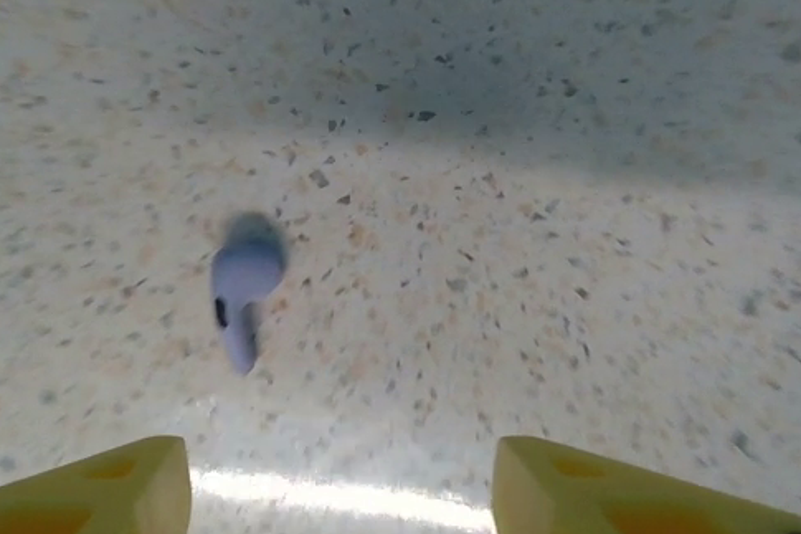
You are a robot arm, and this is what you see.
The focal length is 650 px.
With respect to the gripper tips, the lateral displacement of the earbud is 2.0 cm to the left.
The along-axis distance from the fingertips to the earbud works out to 6.1 cm.
